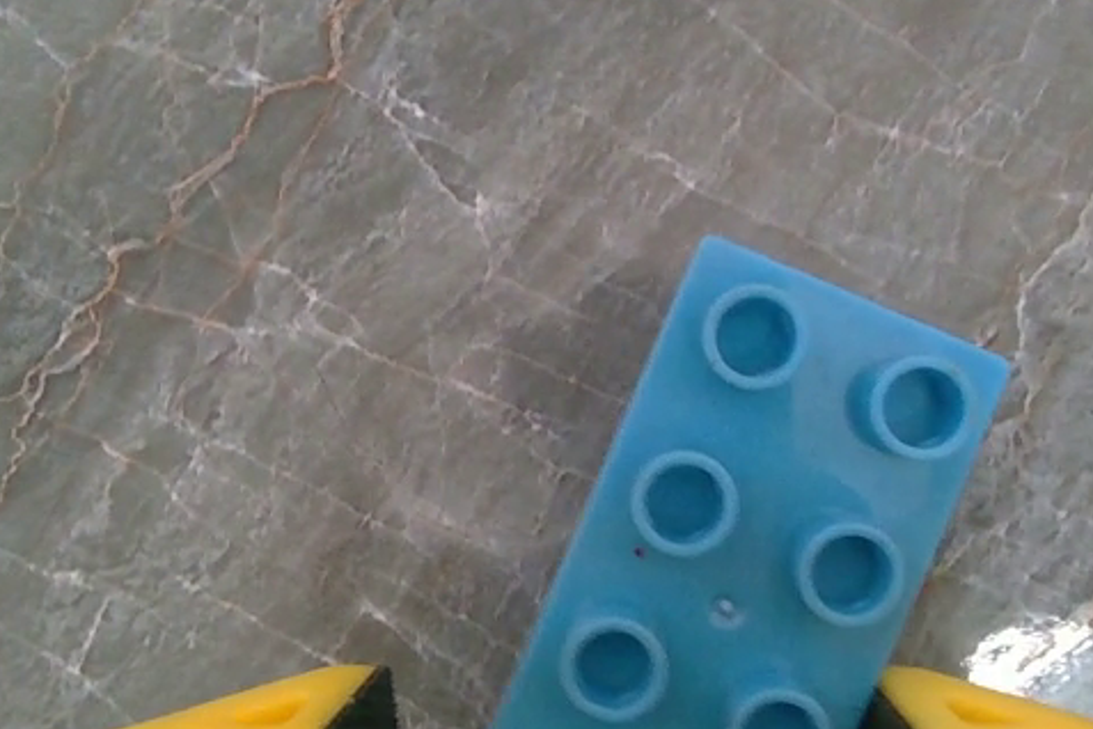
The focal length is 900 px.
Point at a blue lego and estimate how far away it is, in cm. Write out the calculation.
Position in the image: (787, 466)
Endpoints: (574, 539), (881, 671)
Apparent size = sqrt((881 - 574)**2 + (671 - 539)**2) = 334 px
True size ~ 3.1 cm
Depth = focal length * true size / apparent size = 900 * 3.1 / 334 = 8.4 cm
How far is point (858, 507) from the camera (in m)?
0.084
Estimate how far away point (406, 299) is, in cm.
10.4
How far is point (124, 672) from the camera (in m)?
0.105
